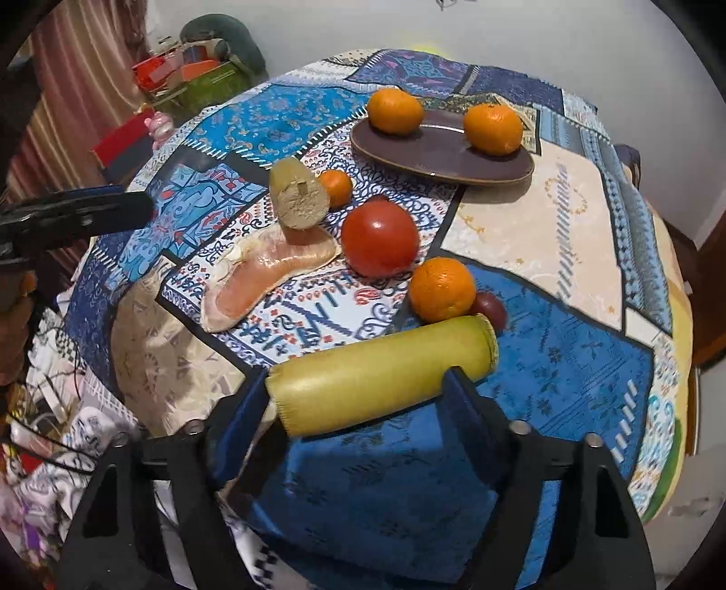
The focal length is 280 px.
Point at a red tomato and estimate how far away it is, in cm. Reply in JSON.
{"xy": [379, 234], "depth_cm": 15.3}
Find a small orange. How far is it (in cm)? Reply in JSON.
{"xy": [442, 289], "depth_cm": 13.7}
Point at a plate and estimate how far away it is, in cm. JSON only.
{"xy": [439, 152], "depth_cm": 25.2}
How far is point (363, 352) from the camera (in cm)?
12.1
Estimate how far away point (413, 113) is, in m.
0.24
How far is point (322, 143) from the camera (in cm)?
27.4
